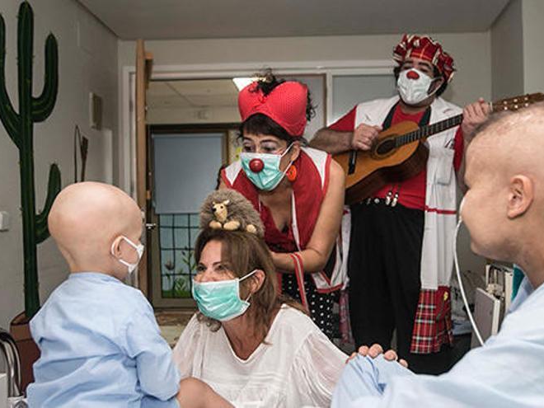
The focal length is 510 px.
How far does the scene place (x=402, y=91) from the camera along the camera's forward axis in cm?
245

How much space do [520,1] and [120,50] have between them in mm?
2975

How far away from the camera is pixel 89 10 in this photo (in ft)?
11.9

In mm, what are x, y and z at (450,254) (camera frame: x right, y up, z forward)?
(864, -244, 2428)

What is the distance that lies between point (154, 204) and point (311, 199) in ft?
14.6

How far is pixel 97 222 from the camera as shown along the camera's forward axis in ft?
3.60

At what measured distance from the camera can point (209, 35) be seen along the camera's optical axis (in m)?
4.01

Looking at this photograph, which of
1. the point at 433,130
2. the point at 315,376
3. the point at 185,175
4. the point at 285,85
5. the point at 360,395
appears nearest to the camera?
the point at 360,395

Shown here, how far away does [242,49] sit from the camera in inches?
160

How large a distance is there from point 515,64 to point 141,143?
247 centimetres

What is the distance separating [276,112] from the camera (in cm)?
182

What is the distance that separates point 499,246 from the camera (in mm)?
678

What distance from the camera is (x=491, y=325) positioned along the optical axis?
214cm

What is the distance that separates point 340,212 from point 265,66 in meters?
2.39

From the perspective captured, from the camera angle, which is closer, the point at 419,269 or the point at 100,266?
the point at 100,266

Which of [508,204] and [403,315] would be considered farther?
[403,315]

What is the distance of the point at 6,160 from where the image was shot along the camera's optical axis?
269cm

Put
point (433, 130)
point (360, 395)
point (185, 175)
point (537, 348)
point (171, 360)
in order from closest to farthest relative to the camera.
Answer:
point (537, 348) < point (360, 395) < point (171, 360) < point (433, 130) < point (185, 175)

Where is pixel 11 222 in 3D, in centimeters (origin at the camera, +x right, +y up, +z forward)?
(-133, -10, 272)

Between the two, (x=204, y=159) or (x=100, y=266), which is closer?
(x=100, y=266)

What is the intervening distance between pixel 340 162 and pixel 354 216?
0.96 ft

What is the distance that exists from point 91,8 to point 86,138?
89cm

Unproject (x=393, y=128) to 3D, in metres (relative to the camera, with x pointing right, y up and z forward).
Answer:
(0.59, 0.37, 2.45)
